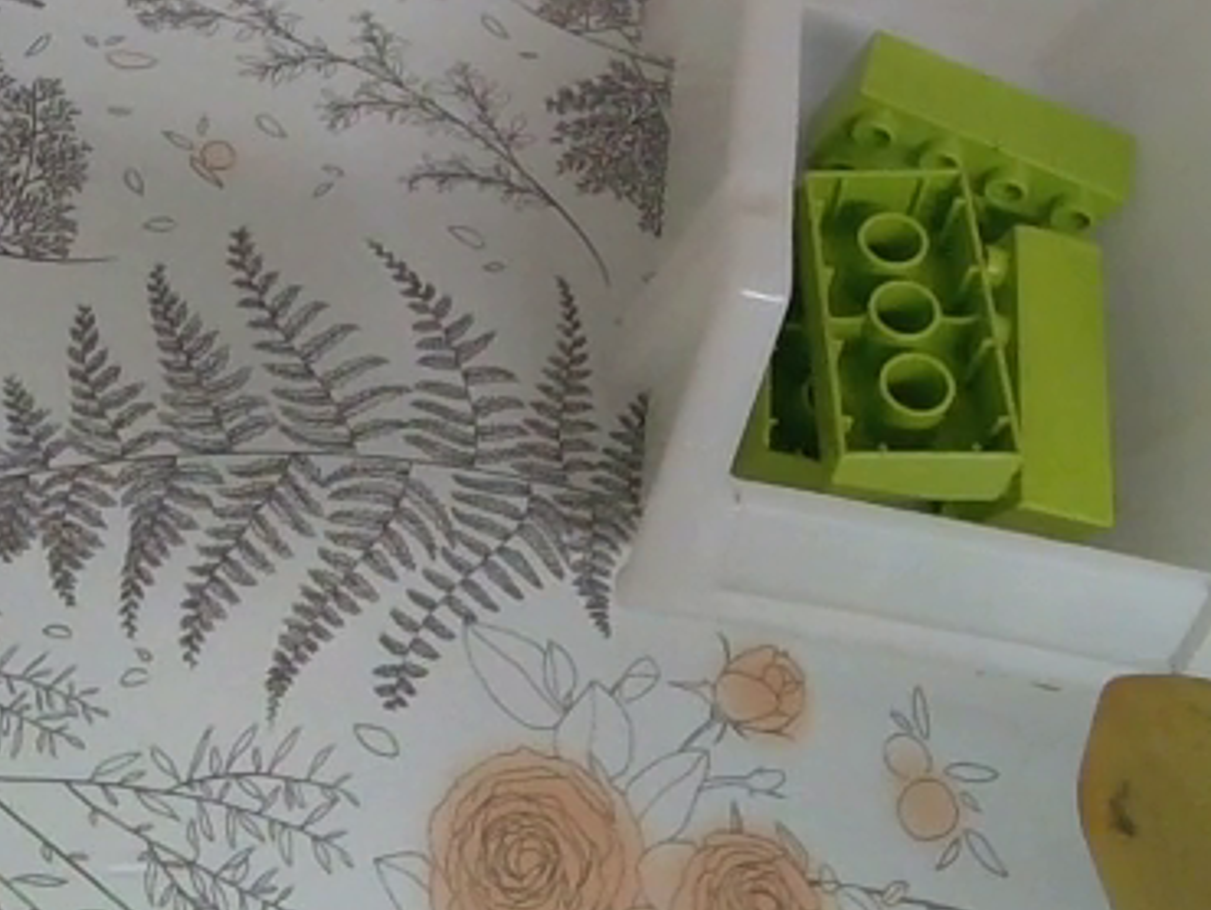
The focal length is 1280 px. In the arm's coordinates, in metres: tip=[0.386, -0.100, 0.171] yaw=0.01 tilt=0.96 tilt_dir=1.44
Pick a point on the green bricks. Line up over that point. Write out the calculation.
Green bricks: at (934, 322)
Spot straight below the gripper: (284, 881)
Gap right in the picture ≈ 0.115 m
Gap up in the picture ≈ 0.092 m
Picture right, in the arm's axes = (cos(yaw), sin(yaw)) = (cos(0.01), sin(0.01)) = (1.000, 0.010)
Picture up, in the arm's axes = (-sin(yaw), cos(yaw)) = (-0.010, 1.000)
Move = gap right × picture right + gap up × picture up = 0.115 × (1.000, 0.010) + 0.092 × (-0.010, 1.000) = (0.114, 0.093) m
New position = tip + move = (0.386, -0.100) + (0.114, 0.093) = (0.500, -0.007) m
Distance to move = √(0.114² + 0.093²) = 0.147 m
Lined up to begin with (within 0.02 m)? 0.147 ≥ 0.02, so no
